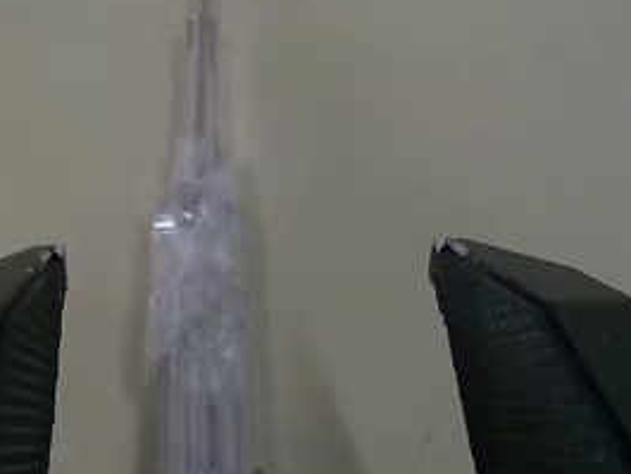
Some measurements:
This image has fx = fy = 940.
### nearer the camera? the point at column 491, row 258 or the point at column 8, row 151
the point at column 491, row 258

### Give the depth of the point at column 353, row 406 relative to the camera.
about 12.6 centimeters

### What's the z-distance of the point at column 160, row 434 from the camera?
about 12.2 centimeters

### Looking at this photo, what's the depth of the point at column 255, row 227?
about 13.8 centimeters

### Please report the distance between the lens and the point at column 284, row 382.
about 12.7 centimeters

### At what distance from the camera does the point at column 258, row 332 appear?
about 13.0 centimeters

